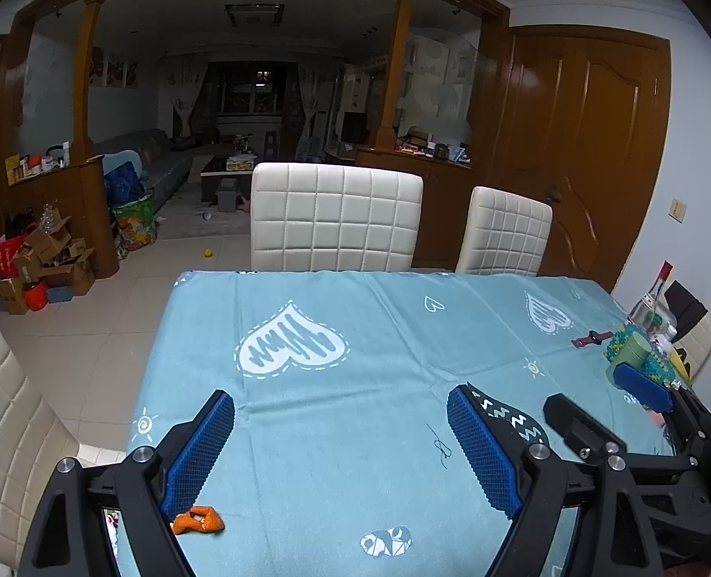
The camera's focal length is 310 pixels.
how much further is the table at (340, 368) than the spot at pixel (247, 397) from the cam
Answer in cm.
=> Around 7.0cm.
